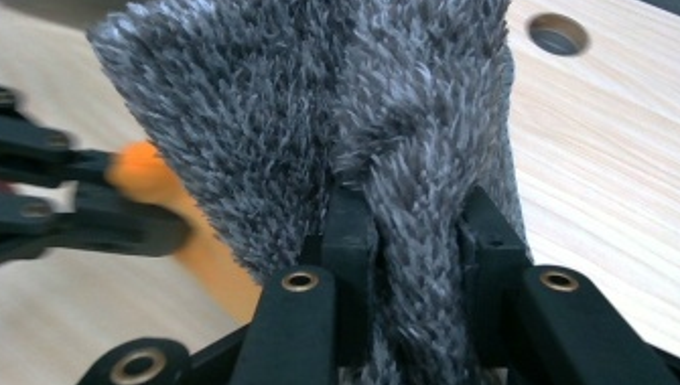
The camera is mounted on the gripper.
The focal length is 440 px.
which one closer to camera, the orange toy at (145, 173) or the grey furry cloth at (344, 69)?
grey furry cloth
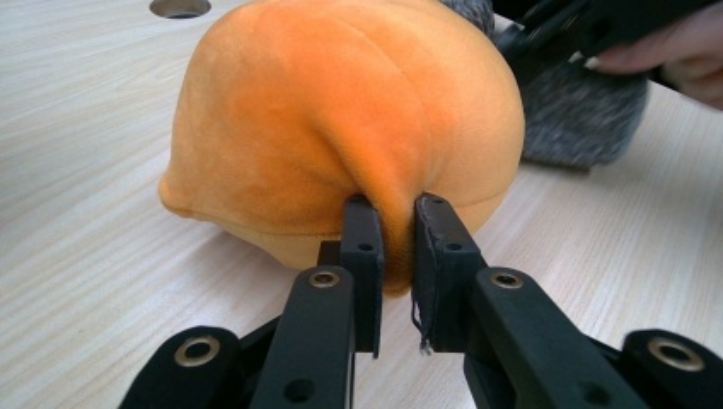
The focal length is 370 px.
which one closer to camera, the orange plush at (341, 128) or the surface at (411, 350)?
orange plush at (341, 128)
